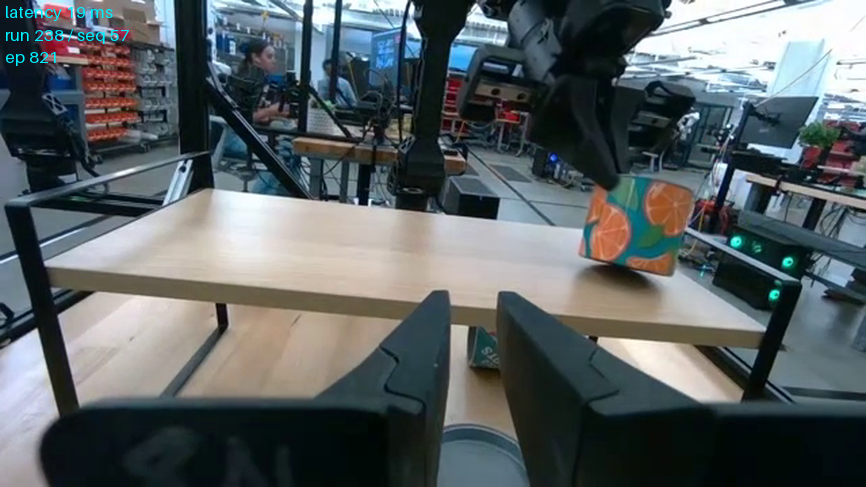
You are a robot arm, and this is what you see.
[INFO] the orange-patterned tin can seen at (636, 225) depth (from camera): 285 mm
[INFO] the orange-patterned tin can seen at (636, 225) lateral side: right
